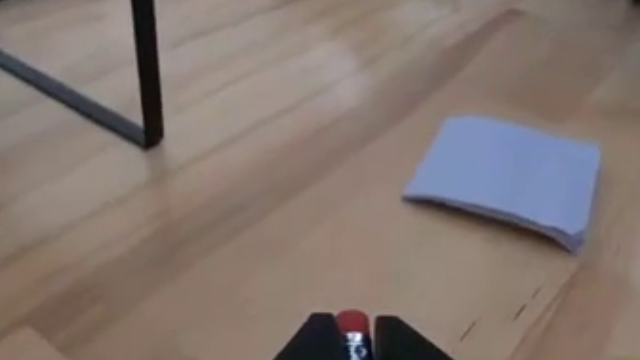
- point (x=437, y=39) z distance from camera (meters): 0.424
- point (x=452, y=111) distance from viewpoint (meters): 0.344
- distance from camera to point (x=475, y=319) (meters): 0.223
